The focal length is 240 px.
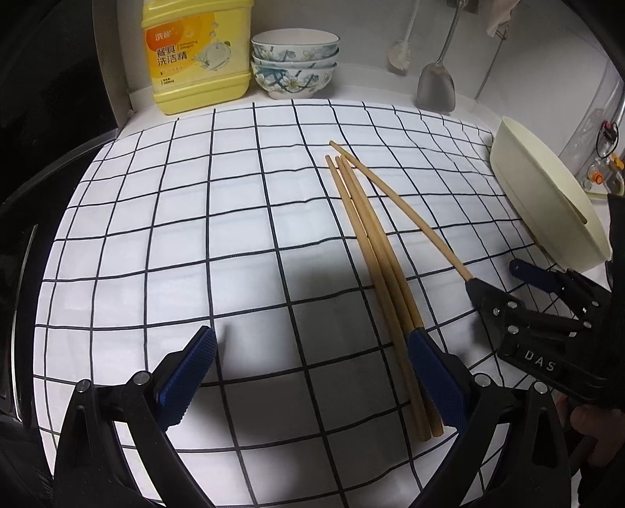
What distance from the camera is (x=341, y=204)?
7.33 inches

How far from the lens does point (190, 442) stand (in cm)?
9.1

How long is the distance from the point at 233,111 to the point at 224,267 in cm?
20.2

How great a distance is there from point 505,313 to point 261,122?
285 millimetres

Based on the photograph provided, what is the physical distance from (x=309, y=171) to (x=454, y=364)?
184 millimetres

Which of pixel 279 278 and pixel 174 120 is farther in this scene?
pixel 174 120

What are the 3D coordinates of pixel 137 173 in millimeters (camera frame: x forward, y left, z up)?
(180, 174, 87)

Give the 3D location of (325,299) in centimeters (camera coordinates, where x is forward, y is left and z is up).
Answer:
(14.6, -0.8, -2.4)

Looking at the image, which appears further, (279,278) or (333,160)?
(333,160)

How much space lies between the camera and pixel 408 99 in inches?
14.28

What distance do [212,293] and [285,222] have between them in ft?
0.235

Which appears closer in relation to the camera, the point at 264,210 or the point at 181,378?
the point at 181,378

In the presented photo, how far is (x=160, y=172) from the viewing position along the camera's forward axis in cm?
18.4

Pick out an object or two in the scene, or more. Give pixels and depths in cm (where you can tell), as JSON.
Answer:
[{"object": "yellow detergent jug", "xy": [197, 55]}, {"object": "metal spatula", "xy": [436, 84], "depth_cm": 29.2}, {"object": "checked cloth", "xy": [195, 235], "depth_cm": 15.8}, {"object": "cream tray", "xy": [547, 203]}, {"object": "brush", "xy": [400, 51]}]

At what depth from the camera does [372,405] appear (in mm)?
116

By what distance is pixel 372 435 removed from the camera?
0.106 meters

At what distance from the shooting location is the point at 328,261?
0.523ft

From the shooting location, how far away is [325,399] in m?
0.116
